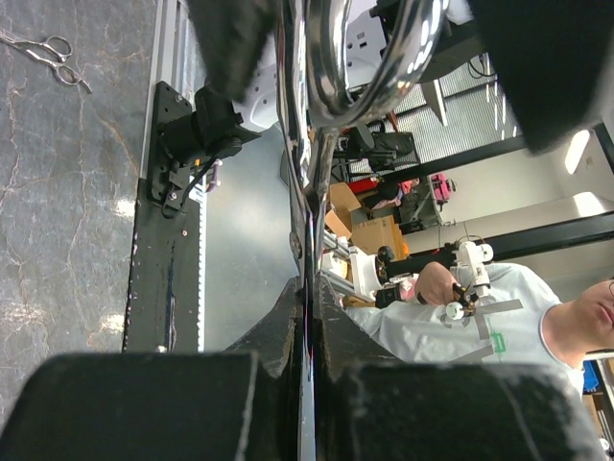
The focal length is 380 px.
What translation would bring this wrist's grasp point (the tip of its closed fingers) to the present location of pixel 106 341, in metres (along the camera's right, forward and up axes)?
(-0.218, 0.246, -0.097)

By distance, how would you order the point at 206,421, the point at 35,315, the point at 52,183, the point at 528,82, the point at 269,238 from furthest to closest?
the point at 269,238 > the point at 52,183 > the point at 35,315 > the point at 528,82 > the point at 206,421

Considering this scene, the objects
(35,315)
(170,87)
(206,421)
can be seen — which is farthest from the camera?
(170,87)

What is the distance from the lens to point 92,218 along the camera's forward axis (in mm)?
414

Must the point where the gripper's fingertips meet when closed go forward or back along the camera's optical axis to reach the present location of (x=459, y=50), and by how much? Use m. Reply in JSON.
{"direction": "forward", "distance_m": 0.208}

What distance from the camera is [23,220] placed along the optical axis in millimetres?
347

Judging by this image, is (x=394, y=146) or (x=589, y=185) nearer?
(x=394, y=146)

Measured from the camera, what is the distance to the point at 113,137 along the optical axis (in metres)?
0.467

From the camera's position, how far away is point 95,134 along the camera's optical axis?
444 mm

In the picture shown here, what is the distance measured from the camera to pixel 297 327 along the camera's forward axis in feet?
0.299

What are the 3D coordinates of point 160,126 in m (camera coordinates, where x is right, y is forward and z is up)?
(-0.219, 0.539, 0.153)

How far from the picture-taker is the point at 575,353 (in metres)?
0.799

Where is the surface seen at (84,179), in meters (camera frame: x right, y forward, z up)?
(-0.255, 0.417, 0.059)

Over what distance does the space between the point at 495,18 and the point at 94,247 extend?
437mm

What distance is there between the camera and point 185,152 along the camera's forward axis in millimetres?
524

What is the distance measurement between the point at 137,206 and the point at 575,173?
16.155 feet

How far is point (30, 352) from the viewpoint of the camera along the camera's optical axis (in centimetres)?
32.7

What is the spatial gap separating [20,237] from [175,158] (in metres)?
0.232

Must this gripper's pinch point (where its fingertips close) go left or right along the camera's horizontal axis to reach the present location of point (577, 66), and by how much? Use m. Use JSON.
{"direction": "right", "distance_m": 0.048}

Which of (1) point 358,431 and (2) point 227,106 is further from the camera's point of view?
(2) point 227,106

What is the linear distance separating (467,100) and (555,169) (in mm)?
1283

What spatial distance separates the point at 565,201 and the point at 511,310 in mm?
4134

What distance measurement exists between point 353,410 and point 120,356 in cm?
2.1

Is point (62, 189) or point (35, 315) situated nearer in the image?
point (35, 315)

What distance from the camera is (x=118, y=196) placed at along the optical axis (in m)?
0.454

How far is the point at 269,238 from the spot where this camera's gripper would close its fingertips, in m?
0.631

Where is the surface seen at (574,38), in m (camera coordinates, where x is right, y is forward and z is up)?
(0.046, 0.065, 0.034)
